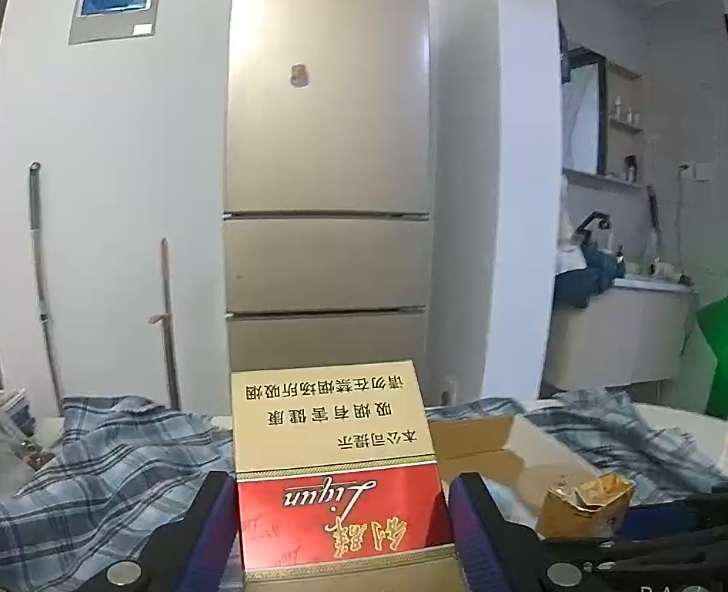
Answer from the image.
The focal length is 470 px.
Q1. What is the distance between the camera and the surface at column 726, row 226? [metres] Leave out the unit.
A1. 1.622

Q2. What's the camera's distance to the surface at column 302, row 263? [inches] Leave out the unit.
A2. 45.9

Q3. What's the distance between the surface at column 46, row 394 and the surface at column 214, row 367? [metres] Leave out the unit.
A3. 0.682

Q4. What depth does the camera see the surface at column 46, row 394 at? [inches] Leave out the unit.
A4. 57.5

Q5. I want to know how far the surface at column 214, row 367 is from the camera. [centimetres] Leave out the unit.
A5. 163.9

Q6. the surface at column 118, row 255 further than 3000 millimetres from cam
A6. no

